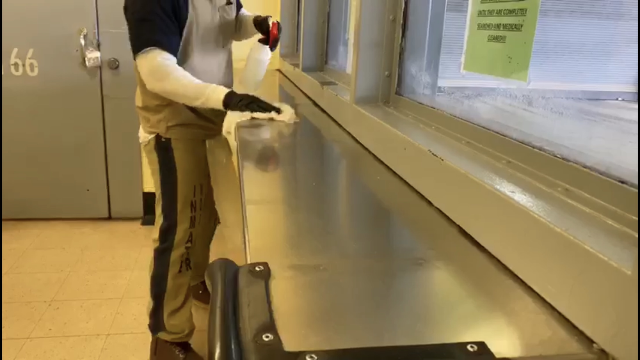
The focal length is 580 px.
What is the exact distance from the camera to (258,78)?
201cm

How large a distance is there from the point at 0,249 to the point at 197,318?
1.22 metres

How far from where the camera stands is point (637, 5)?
20.6 inches

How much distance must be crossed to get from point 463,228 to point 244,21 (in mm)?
1338

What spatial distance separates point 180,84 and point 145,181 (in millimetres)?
1960

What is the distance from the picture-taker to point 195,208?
1.87 m

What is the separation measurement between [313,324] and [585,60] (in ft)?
2.08

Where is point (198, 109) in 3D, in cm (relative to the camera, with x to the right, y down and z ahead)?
(-38, -22, 180)

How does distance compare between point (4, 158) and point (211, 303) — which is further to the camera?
point (4, 158)

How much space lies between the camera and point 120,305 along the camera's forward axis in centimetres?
236

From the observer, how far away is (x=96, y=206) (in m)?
3.30

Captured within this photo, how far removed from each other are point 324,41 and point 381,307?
80.0 inches

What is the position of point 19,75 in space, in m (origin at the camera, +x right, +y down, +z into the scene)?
(-1.58, -0.55, 3.03)

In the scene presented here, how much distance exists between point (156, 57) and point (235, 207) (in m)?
0.57

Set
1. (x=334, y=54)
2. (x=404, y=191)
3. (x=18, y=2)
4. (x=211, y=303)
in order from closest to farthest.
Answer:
(x=211, y=303)
(x=404, y=191)
(x=334, y=54)
(x=18, y=2)

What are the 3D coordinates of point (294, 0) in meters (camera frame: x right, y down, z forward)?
(-0.14, -0.96, 3.06)

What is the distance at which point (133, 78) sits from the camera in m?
3.08

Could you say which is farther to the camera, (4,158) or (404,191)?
(4,158)

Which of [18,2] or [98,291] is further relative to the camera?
[18,2]

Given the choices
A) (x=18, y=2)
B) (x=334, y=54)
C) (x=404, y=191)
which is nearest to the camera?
(x=404, y=191)

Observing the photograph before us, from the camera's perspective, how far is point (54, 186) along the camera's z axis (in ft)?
10.6

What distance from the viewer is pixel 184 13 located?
5.14 feet

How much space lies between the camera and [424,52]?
1357mm
